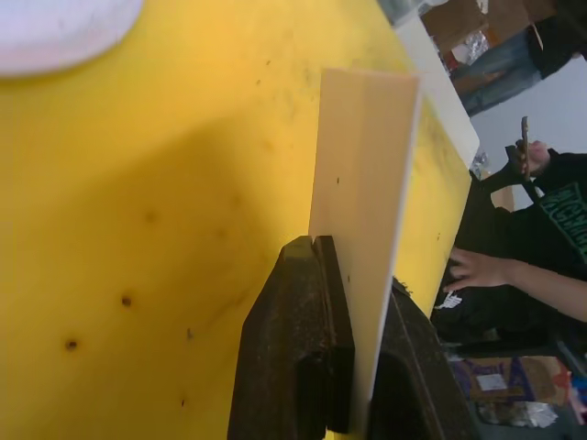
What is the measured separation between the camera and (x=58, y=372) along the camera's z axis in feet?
0.24

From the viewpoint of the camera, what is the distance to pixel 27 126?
0.09 metres

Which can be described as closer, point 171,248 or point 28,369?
point 28,369

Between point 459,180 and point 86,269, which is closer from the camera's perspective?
point 86,269

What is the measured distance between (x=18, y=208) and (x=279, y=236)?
3.16 inches

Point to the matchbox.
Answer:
[361, 211]

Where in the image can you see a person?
(542,237)

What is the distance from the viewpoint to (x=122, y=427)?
0.08 m

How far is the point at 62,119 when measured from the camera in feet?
0.30

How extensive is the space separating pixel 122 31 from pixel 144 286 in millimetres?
73

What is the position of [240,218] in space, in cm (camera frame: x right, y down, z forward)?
(-1.9, -0.1, 12.5)

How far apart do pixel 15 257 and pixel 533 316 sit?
3.621 feet

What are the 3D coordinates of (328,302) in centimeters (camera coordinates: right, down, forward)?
(0.6, 1.5, 6.7)

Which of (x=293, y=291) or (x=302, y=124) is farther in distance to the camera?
(x=302, y=124)

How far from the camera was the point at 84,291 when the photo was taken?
0.270 feet

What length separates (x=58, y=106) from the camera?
0.09 m

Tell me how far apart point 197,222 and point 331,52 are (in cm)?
16.2

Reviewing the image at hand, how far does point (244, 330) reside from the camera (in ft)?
0.23

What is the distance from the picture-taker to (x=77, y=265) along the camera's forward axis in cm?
8.3
